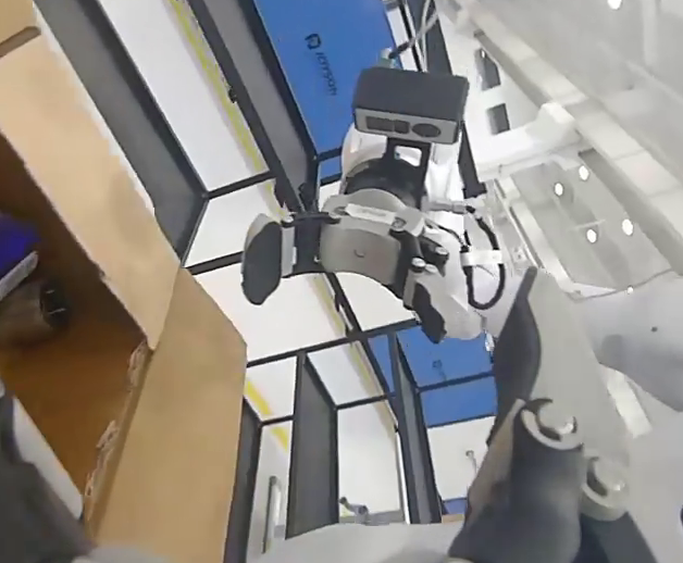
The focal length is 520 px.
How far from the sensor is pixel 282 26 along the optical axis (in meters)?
2.85

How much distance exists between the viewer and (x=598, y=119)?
557.6 centimetres

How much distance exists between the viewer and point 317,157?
4.443ft

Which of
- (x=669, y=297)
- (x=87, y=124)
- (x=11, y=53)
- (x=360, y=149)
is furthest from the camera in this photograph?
(x=669, y=297)

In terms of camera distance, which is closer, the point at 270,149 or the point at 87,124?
the point at 87,124

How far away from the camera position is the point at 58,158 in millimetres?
321

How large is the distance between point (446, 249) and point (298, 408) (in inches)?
57.39

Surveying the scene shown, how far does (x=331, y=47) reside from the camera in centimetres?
294.1

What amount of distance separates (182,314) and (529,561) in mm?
415

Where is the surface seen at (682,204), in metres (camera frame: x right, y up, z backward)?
(3.181, 0.721, -5.156)

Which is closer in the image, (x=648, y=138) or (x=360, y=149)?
(x=360, y=149)

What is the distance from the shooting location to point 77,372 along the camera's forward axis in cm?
38.0

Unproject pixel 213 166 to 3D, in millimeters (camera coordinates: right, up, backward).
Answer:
(-712, 641, -2825)

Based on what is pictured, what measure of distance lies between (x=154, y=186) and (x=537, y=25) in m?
5.95

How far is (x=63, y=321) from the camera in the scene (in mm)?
423

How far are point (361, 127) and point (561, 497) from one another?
296 mm

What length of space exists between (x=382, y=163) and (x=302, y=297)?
9.746 ft

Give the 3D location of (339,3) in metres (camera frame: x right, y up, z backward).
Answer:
(-0.002, 1.534, -2.795)

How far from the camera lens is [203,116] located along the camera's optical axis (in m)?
2.83

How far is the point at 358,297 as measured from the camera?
4.06 meters

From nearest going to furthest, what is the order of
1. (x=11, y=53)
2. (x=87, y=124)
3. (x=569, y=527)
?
(x=569, y=527) < (x=11, y=53) < (x=87, y=124)

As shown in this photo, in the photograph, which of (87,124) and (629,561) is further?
(87,124)

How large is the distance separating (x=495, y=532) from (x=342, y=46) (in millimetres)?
3184
